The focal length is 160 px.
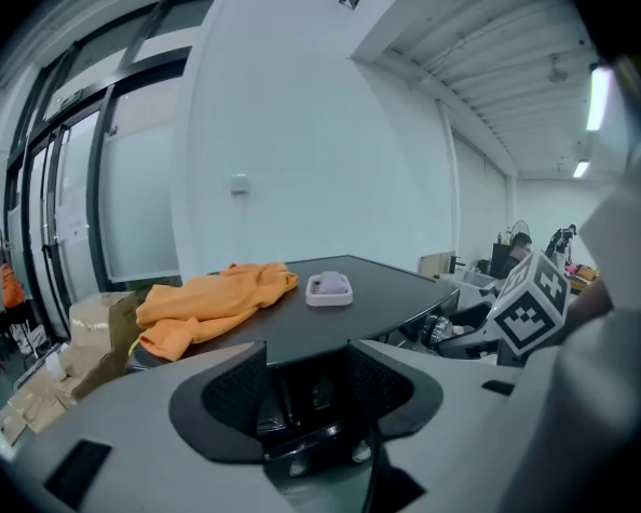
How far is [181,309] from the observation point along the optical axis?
0.18 m

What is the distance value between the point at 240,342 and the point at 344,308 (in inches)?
6.65

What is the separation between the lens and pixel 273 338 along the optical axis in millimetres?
193

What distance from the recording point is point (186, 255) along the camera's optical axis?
2.321 feet

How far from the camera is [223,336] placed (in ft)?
0.62

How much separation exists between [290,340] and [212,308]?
130 millimetres

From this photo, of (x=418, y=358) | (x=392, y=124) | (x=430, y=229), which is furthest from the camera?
(x=430, y=229)

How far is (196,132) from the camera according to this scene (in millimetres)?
634

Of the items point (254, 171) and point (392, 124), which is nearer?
point (254, 171)

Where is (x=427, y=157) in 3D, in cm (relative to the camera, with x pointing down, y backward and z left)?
(-88.0, -119.2, -96.0)

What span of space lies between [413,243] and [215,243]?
4.573 ft

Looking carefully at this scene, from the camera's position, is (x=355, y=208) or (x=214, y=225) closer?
(x=214, y=225)

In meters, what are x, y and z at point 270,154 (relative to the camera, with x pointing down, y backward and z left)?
(-0.568, -0.800, 0.272)

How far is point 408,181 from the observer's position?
1136mm

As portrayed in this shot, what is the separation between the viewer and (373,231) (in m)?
1.09

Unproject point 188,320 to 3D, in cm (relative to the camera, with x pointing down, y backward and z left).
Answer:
(8.5, -17.0, 17.6)

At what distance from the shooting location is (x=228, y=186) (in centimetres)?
75.4

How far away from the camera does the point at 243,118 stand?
0.71 meters

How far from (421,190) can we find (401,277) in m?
1.17

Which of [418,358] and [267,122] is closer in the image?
[418,358]

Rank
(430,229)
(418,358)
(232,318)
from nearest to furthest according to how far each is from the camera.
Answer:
1. (418,358)
2. (232,318)
3. (430,229)

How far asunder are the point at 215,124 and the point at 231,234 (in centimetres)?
65.0

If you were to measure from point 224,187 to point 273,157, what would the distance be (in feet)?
1.03
